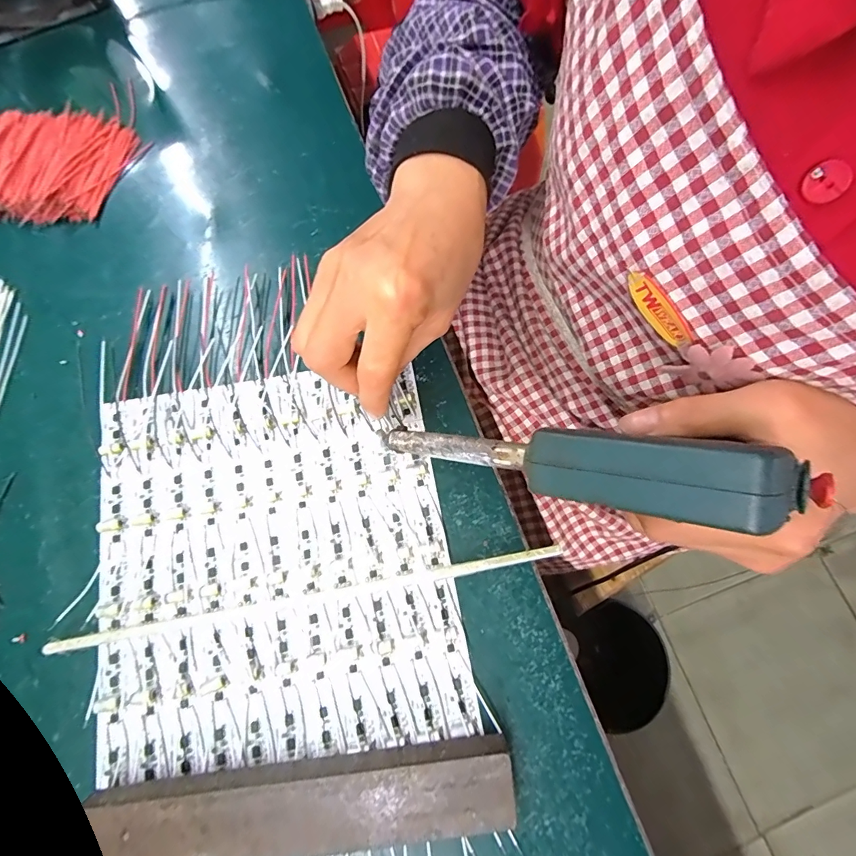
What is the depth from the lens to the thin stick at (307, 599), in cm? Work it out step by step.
Edge pixels: (40, 652), (561, 552)
Physical span across the view ≈ 29.1 cm
Apparent span = √((561 − 40)² + (652 − 552)²) = 531 px
Focal length ≈ 420 px
Distance = focal length × physical span / apparent span = 420 × 29.1 / 531 = 23.0 cm
